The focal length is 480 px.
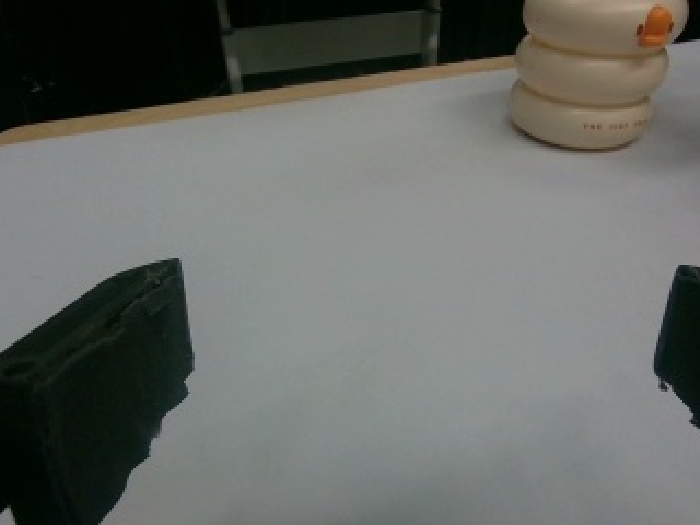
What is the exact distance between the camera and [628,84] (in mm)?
295

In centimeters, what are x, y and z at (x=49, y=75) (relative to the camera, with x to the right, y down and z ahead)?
(-92.3, -57.6, 151.0)

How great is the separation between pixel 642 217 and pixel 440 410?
18.2 centimetres

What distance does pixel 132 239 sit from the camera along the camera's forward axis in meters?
0.27

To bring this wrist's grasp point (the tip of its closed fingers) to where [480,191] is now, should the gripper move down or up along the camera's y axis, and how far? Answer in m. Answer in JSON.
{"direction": "up", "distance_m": 0.052}

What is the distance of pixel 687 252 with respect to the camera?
0.24 m

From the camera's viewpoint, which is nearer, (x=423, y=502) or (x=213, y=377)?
(x=423, y=502)

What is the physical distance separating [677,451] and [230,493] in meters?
0.15

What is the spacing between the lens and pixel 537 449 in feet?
0.52

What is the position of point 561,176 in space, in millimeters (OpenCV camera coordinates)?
(139, -57, 305)

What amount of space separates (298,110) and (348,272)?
8.59 inches

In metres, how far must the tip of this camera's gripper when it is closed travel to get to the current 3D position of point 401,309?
0.10

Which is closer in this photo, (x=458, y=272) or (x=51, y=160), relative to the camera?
(x=458, y=272)

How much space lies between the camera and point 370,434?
0.552 feet

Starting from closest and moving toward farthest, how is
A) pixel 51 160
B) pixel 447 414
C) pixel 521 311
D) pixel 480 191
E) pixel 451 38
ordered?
1. pixel 447 414
2. pixel 521 311
3. pixel 480 191
4. pixel 51 160
5. pixel 451 38

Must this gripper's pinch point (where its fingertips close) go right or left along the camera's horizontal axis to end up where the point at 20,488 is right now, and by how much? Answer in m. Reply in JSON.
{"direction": "left", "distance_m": 0.056}

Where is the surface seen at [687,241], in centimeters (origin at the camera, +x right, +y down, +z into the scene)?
(18.3, -1.1, 24.5)

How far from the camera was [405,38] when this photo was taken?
6.052ft

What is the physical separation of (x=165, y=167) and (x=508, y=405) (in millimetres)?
270

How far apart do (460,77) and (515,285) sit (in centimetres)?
30.9

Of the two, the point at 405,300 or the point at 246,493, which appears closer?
the point at 246,493

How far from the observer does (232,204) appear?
29.1 cm

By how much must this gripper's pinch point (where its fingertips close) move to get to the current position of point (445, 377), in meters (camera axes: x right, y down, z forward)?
(0.021, 0.038, 0.072)

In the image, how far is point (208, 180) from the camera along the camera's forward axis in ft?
1.03

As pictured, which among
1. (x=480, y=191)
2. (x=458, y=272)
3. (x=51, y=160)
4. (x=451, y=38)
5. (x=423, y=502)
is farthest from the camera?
(x=451, y=38)

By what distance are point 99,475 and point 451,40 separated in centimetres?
209.2

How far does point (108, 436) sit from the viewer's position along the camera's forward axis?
0.07 meters
